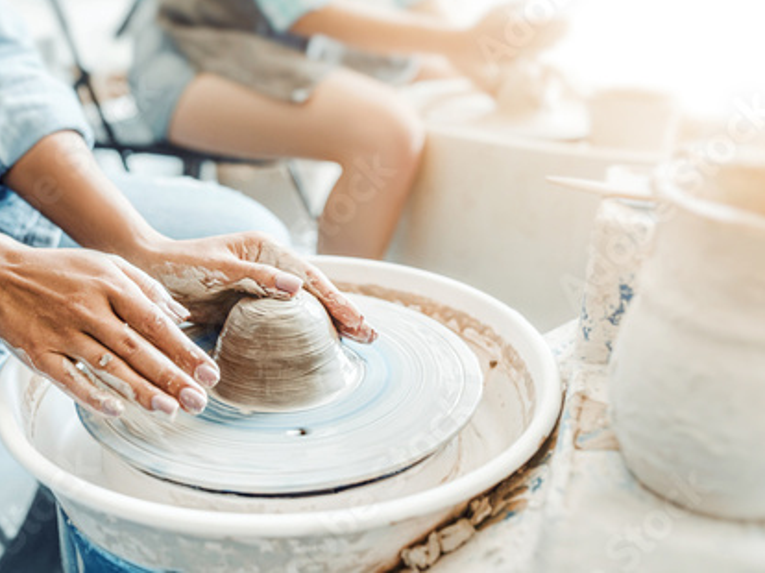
1. Estimate the extra distance from the camera to the point at 222,217 compared with the point at 326,385. Use cm. Use a full sentence.
The depth of the point at 222,217 minus the depth of the point at 326,385 comes out to 27.3 centimeters.
2. Where along the depth axis is the pottery wheel located at 318,437, counting from the camera? Use cm. Answer in a sentence.
Relative to the camera, the pottery wheel located at 318,437 sits at a depth of 77.7 centimeters.
3. Q: distance between the point at 326,385 and the pottery wheel located at 318,437? Use cm. Answer in a sentence.
The direct distance between the point at 326,385 and the pottery wheel located at 318,437 works out to 5.2 centimeters.
4. Tell me how far into the scene the point at 139,433 sits, measured from the camera. Use cm. Answer in a sentence.
From the viewpoint of this photo, the point at 139,433 is 77.5 centimeters away.
5. Quick one: depth of the point at 21,139? Use cm. Answer in a sentence.
The camera is separated from the point at 21,139 by 100.2 centimeters.
